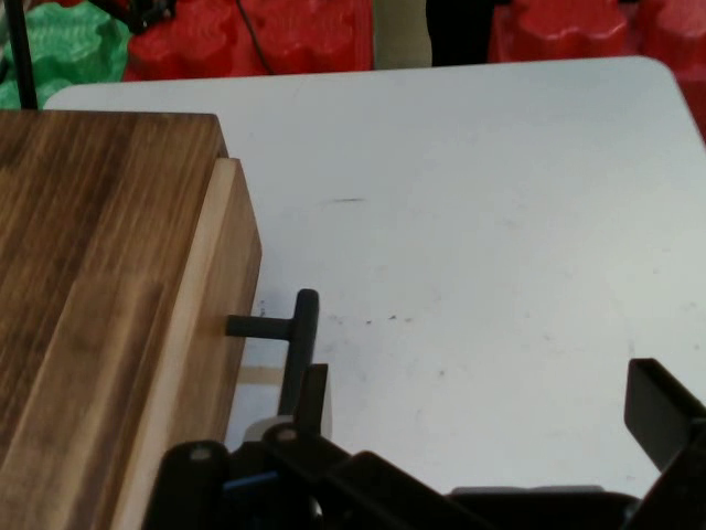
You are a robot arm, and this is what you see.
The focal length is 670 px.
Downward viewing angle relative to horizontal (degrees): 53
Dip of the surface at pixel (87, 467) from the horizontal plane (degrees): 23
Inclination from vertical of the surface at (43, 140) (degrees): 88
